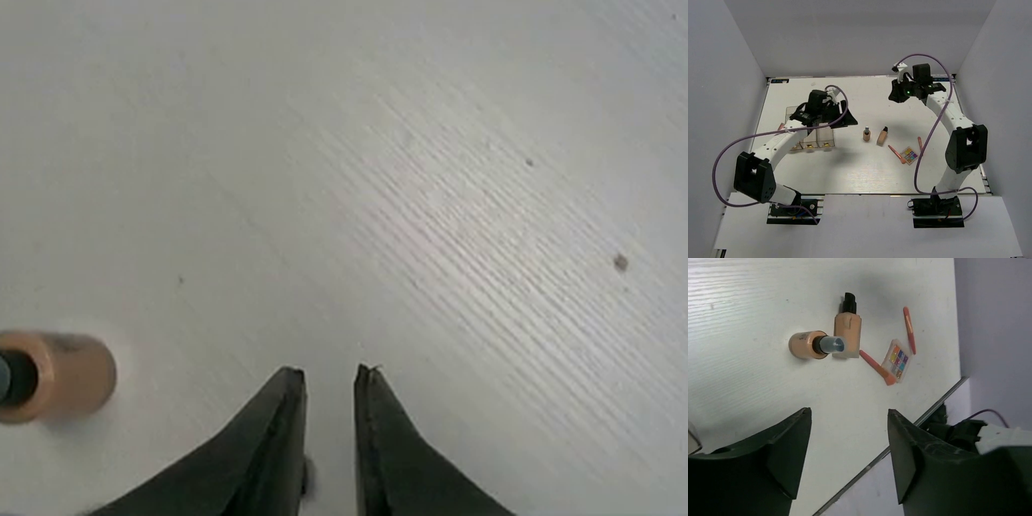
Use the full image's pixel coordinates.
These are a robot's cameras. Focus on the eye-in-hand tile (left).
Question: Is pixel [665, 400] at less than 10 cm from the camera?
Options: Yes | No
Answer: No

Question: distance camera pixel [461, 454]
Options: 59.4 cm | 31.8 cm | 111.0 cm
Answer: 31.8 cm

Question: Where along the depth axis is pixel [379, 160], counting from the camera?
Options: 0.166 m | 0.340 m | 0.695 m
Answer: 0.340 m

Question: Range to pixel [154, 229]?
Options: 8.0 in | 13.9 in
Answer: 13.9 in

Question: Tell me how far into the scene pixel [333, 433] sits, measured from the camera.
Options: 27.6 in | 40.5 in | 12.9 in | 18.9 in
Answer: 12.9 in

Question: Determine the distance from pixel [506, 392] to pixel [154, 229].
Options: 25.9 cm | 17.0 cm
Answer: 17.0 cm

